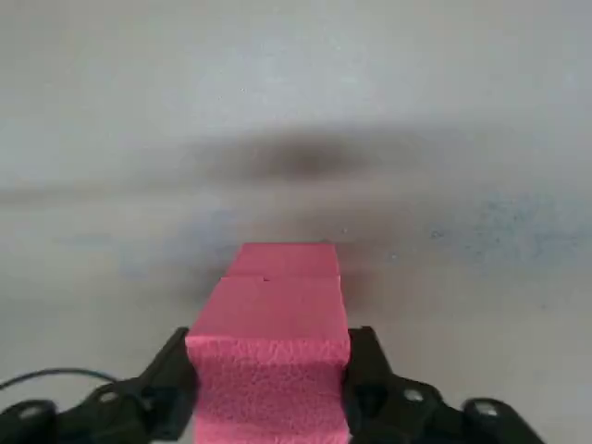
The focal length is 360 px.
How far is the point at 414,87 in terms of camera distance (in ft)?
0.710

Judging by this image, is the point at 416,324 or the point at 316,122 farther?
the point at 416,324

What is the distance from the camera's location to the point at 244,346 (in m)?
0.115

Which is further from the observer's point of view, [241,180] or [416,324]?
[416,324]

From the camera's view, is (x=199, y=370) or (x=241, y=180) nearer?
(x=199, y=370)

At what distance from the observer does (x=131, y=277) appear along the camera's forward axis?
0.825ft

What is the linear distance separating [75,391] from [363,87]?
310 millimetres

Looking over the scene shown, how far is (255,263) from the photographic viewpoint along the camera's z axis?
209 millimetres

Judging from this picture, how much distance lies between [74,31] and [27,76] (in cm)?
4.1

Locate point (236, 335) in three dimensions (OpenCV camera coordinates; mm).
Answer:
(-20, 36, 116)

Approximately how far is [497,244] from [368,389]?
186 mm

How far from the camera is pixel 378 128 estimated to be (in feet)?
0.732

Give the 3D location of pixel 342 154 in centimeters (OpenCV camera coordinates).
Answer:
(2.8, -4.5, 22.8)

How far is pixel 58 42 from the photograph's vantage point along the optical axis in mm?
212

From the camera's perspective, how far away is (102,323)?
0.262 m

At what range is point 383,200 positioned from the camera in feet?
0.772

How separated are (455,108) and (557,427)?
265 millimetres

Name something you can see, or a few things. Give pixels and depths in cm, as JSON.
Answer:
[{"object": "red block", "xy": [268, 351], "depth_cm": 11.5}]
